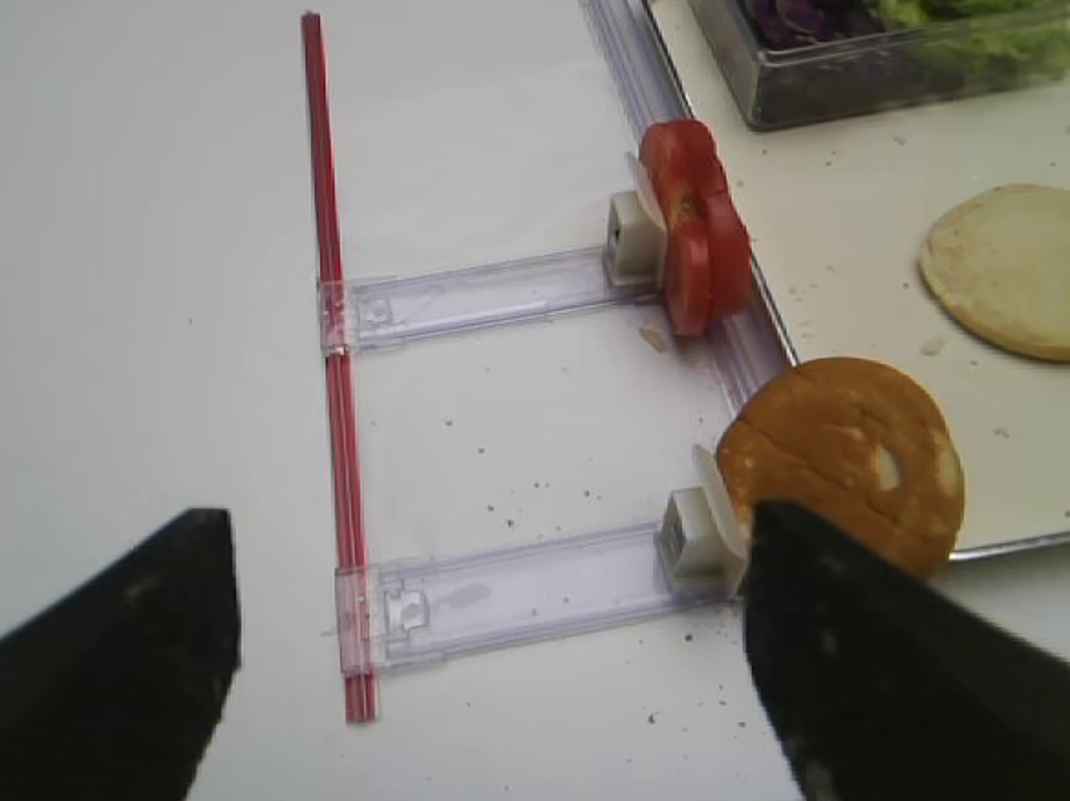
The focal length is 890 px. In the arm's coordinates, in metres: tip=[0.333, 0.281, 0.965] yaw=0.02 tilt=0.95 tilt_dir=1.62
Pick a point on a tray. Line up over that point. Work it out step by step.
Tray: at (840, 233)
Spot straight below the gripper: (510, 791)
Gap right in the image ≈ 0.157 m
Gap up in the image ≈ 0.229 m
Image right, in the arm's axes = (cos(yaw), sin(yaw)) = (cos(0.02), sin(0.02)) = (1.000, 0.020)
Image up, in the arm's axes = (-sin(yaw), cos(yaw)) = (-0.020, 1.000)
Move = gap right × image right + gap up × image up = 0.157 × (1.000, 0.020) + 0.229 × (-0.020, 1.000) = (0.152, 0.232) m
New position = tip + move = (0.333, 0.281) + (0.152, 0.232) = (0.485, 0.513) m
Distance to move = √(0.152² + 0.232²) = 0.277 m
Lined up before the move (within 0.02 m)? 0.277 ≥ 0.02, so no
